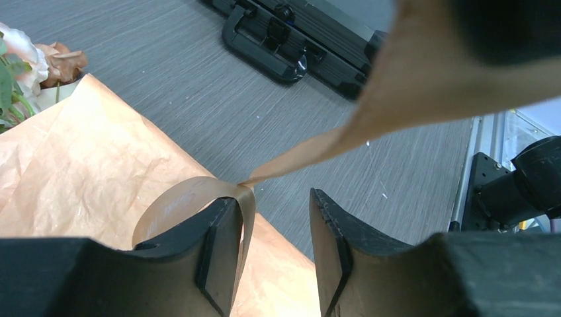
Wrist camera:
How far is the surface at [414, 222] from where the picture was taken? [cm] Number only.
36.4
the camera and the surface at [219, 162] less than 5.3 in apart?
no
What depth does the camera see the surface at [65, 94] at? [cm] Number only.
29.1
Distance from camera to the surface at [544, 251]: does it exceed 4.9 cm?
no
